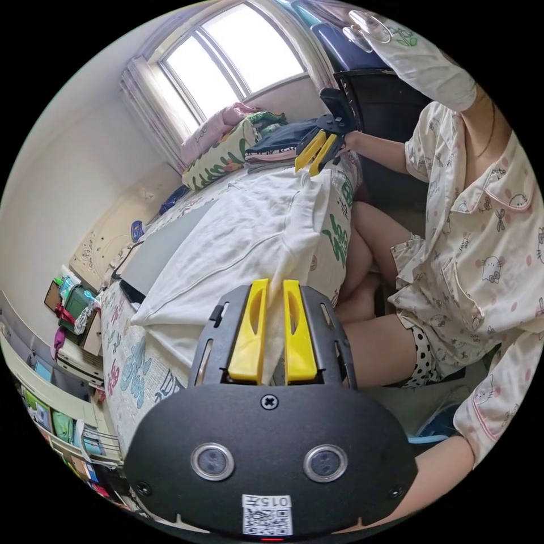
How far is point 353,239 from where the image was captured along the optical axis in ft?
2.051

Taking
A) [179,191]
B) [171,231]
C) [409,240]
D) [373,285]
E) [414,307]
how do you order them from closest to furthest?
[414,307] < [409,240] < [373,285] < [171,231] < [179,191]

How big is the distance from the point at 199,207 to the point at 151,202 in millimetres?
2296

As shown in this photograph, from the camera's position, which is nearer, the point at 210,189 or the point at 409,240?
the point at 409,240

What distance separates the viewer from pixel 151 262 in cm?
66.4

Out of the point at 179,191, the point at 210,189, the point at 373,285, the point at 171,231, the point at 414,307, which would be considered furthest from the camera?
the point at 179,191

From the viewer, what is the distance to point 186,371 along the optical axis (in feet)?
0.785

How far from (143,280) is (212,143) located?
1479 mm

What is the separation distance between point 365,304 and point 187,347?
0.591 metres

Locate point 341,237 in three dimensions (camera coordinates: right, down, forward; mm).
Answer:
(197, -118, 440)

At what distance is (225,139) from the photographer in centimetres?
106.7

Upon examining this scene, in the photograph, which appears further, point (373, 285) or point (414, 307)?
point (373, 285)

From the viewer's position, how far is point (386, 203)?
3.415 ft

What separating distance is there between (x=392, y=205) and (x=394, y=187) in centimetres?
17.5

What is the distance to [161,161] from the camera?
205.5 centimetres

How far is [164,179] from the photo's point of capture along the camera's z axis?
2.198 m

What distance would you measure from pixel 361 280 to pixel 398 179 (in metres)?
0.950

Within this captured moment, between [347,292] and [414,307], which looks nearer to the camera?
[414,307]

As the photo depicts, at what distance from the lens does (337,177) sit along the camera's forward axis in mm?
531

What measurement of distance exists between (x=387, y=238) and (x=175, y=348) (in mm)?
792

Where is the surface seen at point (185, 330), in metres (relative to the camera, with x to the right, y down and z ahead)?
(-0.177, 0.104, 0.275)

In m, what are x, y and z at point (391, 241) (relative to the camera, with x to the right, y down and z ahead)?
(0.485, -0.149, 0.552)

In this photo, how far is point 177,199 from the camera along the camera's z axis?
6.761 feet
